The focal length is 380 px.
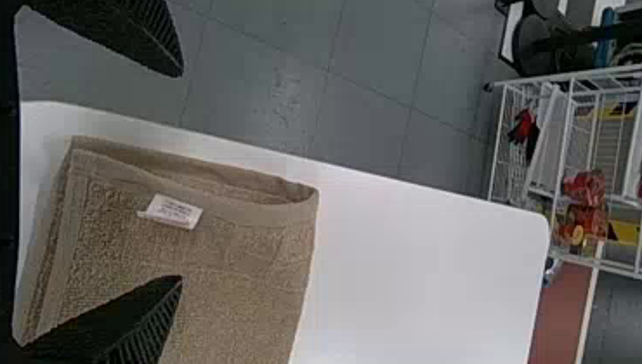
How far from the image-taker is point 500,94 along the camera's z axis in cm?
176.3

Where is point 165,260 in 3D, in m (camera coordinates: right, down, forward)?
(-0.100, 0.051, 0.247)

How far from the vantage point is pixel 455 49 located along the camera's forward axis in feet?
5.166

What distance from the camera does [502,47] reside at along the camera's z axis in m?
1.746

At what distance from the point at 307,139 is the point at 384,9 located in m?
0.578

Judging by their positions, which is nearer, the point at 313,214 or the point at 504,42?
the point at 313,214

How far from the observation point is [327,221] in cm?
30.7

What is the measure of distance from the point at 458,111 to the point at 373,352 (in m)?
1.461

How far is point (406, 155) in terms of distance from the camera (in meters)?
1.473

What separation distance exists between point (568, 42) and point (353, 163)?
126.5 centimetres

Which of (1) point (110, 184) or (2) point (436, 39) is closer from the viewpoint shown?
(1) point (110, 184)

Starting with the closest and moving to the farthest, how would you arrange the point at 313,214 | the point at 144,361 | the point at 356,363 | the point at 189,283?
the point at 144,361, the point at 189,283, the point at 313,214, the point at 356,363

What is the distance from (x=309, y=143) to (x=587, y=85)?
1493 mm

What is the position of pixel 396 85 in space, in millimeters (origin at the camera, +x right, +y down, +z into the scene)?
(289, -368, 1415)

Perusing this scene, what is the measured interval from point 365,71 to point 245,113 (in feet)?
1.566

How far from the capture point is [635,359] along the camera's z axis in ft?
10.554

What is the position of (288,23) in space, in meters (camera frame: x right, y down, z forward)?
(-0.099, -0.494, 1.159)

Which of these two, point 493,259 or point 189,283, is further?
point 493,259

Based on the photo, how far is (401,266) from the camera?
35.8 cm

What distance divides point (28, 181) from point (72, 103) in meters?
0.825

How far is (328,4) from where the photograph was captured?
1.230m

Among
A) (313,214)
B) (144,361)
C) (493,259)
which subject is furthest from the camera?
(493,259)

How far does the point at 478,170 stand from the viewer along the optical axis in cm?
172.5
